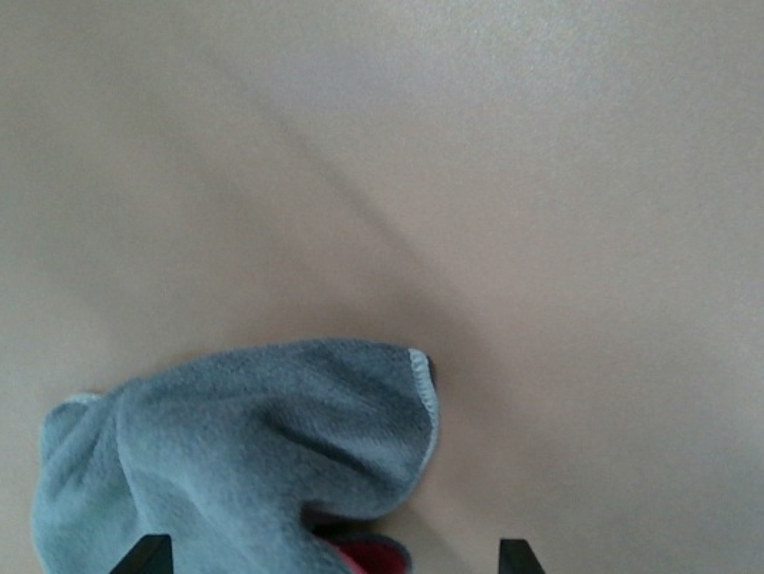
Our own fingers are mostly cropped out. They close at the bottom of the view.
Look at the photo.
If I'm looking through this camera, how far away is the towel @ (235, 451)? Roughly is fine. 17 centimetres
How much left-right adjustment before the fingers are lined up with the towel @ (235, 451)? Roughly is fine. 3 centimetres left
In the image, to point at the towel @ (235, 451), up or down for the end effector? up
